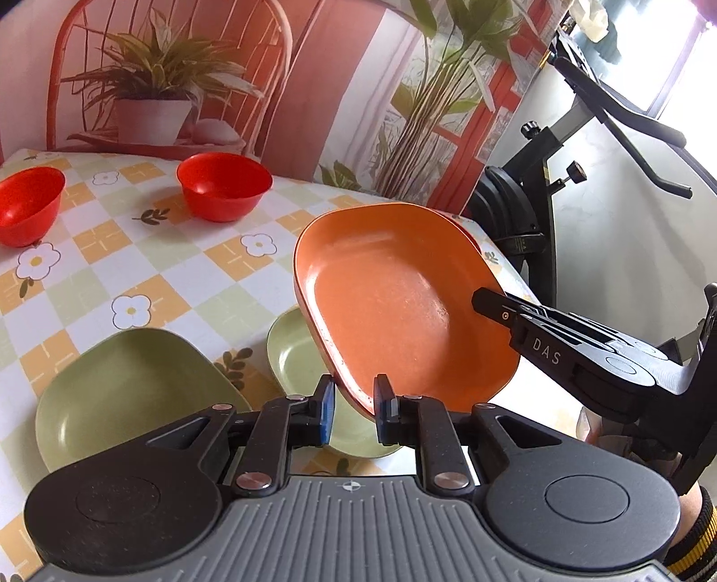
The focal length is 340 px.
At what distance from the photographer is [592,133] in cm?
76.3

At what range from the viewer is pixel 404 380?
7.38 inches

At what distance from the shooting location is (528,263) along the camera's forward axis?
30.64 inches

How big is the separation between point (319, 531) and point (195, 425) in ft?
0.170

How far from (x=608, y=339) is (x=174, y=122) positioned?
646 mm

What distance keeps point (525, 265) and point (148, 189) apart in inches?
33.74

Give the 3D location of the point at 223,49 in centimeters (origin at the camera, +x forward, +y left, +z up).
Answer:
(38.5, 20.3, 39.6)

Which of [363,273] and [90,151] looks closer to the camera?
[363,273]

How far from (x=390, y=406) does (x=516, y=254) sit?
783mm

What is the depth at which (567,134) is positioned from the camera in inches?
24.43

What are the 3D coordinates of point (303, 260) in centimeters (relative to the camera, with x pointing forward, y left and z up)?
(19.1, 2.9, 2.4)

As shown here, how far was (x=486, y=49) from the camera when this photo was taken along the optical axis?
1.615ft

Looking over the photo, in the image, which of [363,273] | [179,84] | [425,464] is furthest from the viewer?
[179,84]

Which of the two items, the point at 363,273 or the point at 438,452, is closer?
the point at 438,452

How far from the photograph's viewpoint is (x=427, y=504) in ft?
0.171

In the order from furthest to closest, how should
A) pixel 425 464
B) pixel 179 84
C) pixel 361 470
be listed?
pixel 179 84, pixel 361 470, pixel 425 464

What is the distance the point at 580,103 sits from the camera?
1.837ft

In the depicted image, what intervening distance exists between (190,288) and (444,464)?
0.295m

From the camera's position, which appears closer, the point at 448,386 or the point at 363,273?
the point at 448,386

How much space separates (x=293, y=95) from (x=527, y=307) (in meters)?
0.522

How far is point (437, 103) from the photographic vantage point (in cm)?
58.0

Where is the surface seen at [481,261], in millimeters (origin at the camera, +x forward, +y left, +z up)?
(226, -92, 29)

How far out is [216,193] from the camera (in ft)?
1.307
